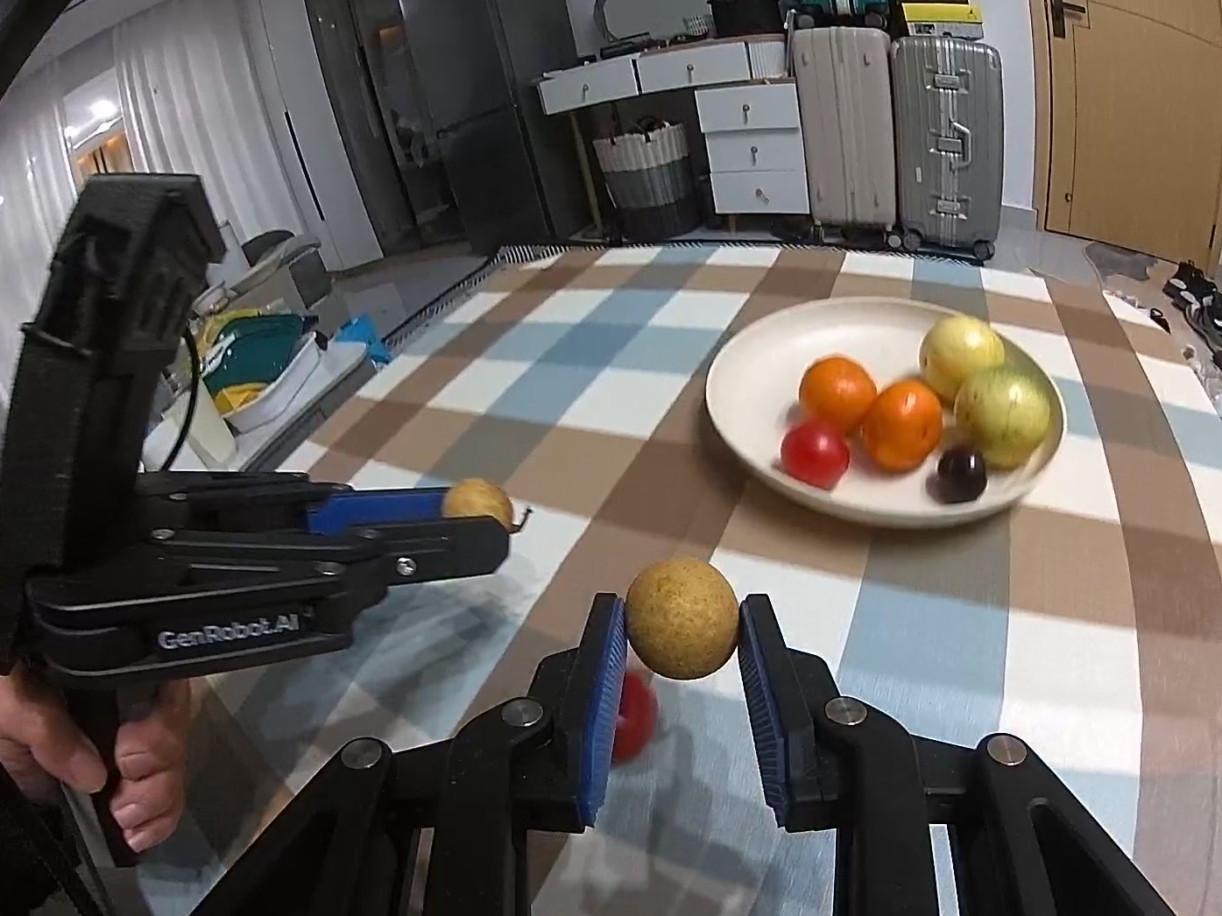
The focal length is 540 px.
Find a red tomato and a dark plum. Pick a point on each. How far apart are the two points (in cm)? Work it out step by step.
Red tomato: pixel (815, 454), depth ≈ 22.9 cm
Dark plum: pixel (962, 472), depth ≈ 21.2 cm
Offset across the image ≈ 6.5 cm
Depth offset = 22.9 - 21.2 = 1.7 cm
Total distance = sqrt(offset across the image^2 + depth offset^2) = sqrt(6.5^2 + 1.7^2) = 6.7 cm
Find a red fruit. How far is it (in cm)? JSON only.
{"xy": [633, 715], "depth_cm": 15.7}
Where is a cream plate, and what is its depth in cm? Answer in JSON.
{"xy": [743, 391], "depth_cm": 29.8}
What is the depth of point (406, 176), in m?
2.116
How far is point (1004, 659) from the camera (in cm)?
16.8
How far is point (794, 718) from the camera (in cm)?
7.6
